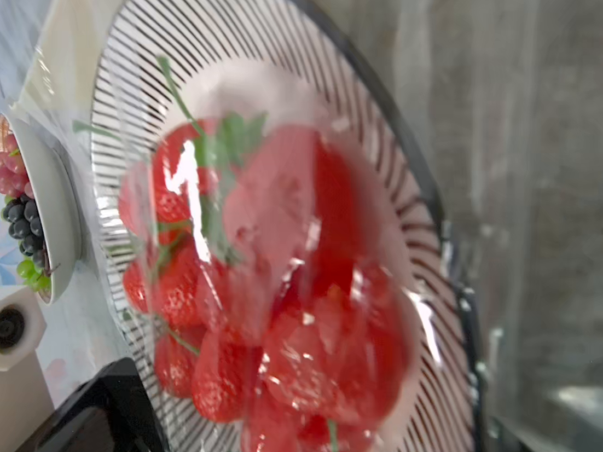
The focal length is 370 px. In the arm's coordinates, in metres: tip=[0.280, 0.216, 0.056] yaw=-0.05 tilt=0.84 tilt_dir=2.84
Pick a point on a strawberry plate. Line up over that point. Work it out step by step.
Strawberry plate: pixel (224, 35)
Going straight down, the gripper lands at: (388, 355)
Offset right in the picture ≈ -0.052 m
Offset up in the picture ≈ 0.095 m
Picture right, in the arm's axes = (cos(yaw), sin(yaw)) = (cos(-0.05), sin(-0.05)) = (0.999, -0.050)
Picture up, in the arm's axes = (-sin(yaw), cos(yaw)) = (0.050, 0.999)
Move = offset right * picture right + offset up * picture up = -0.052 * (0.999, -0.050) + 0.095 * (0.050, 0.999) = (-0.047, 0.098) m
New position = tip + move = (0.280, 0.216) + (-0.047, 0.098) = (0.233, 0.314) m
Distance to move = sqrt((-0.047)^2 + 0.098^2) = 0.109 m
Lined up before the move (within 0.02 m)? 0.109 >= 0.02, so no
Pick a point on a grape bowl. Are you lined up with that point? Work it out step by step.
Grape bowl: pixel (41, 217)
Going straight down, the gripper lands at: (388, 355)
Offset right in the picture ≈ -0.333 m
Offset up in the picture ≈ -0.017 m (measured in the arm's xy plane; from this camera angle, the point appears above the landing spot)
Picture right, in the arm's axes = (cos(yaw), sin(yaw)) = (cos(-0.05), sin(-0.05)) = (0.999, -0.050)
Picture up, in the arm's axes = (-sin(yaw), cos(yaw)) = (0.050, 0.999)
Move = offset right * picture right + offset up * picture up = -0.333 * (0.999, -0.050) + (-0.017) * (0.050, 0.999) = (-0.334, 0.000) m
New position = tip + move = (0.280, 0.216) + (-0.334, 0.000) = (-0.054, 0.216) m
Distance to move = sqrt((-0.334)^2 + 0.000^2) = 0.334 m
Lined up (within 0.02 m)? 0.334 >= 0.02, so no
